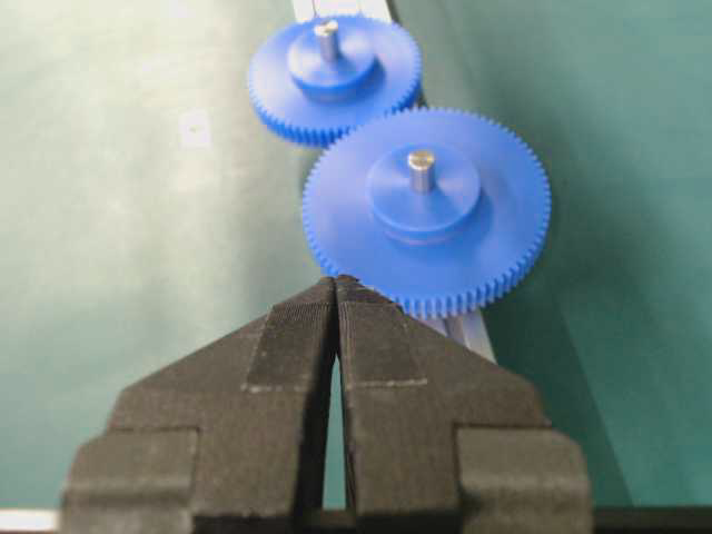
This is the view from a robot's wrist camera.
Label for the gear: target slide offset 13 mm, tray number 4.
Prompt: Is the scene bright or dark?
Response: Bright

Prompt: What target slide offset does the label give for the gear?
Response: 13 mm

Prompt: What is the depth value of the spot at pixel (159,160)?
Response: Approximately 18.1in.

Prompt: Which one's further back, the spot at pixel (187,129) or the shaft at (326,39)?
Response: Looks like the spot at pixel (187,129).

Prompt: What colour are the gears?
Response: The gears are blue.

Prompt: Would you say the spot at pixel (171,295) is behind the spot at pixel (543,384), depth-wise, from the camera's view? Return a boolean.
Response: True

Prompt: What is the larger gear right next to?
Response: The smaller gear

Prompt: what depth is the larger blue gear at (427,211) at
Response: 13.2in or so.

